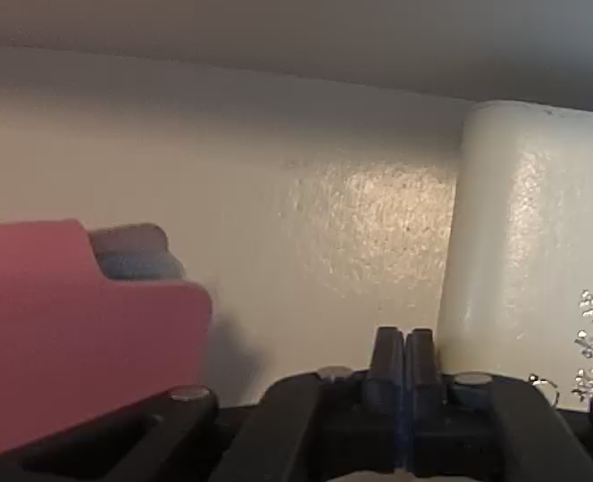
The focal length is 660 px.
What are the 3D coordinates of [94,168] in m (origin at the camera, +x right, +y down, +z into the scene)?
(-0.067, -0.022, 0.202)

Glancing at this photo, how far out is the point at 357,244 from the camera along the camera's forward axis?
17.9 cm

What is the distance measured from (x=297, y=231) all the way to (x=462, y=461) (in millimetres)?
107

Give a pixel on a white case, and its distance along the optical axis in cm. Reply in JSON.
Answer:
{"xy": [566, 228], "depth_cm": 13.5}

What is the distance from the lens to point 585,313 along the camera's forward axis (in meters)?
0.13

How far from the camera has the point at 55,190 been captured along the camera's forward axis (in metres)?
0.20

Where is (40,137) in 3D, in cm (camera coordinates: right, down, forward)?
(-9.0, -3.4, 20.8)

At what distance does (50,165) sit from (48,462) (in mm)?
154

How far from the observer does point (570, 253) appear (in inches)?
5.24

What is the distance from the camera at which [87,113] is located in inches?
8.08

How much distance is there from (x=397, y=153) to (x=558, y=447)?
4.79 inches

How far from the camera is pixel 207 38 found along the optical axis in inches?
6.97

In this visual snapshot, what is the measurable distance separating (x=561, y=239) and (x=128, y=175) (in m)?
0.13

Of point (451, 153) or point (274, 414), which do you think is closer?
point (274, 414)

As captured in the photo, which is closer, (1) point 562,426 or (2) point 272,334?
(1) point 562,426

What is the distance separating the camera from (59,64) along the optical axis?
210 millimetres

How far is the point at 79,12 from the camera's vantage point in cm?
17.5
